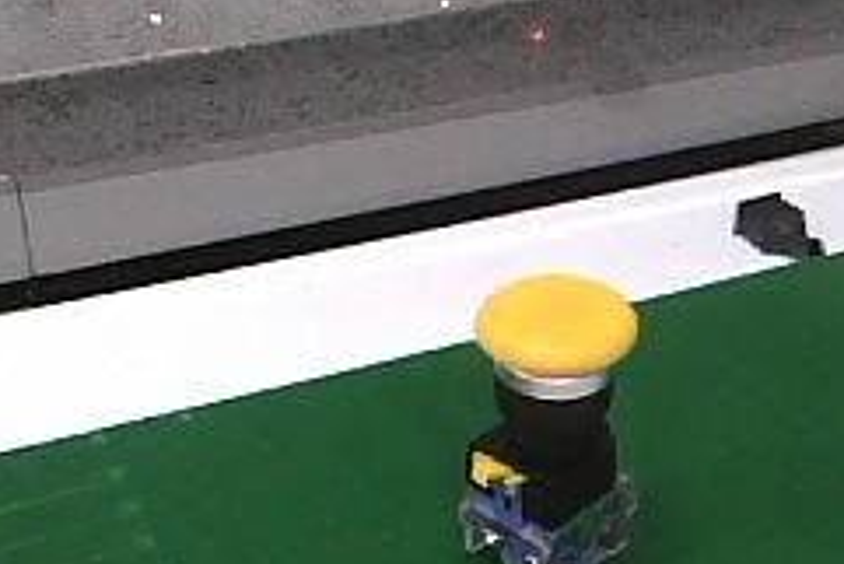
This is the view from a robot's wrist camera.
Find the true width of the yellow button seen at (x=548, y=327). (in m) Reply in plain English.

The width of the yellow button seen at (x=548, y=327) is 0.04 m.

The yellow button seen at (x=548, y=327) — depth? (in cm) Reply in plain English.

Measured from the camera, the yellow button seen at (x=548, y=327) is 40 cm away.

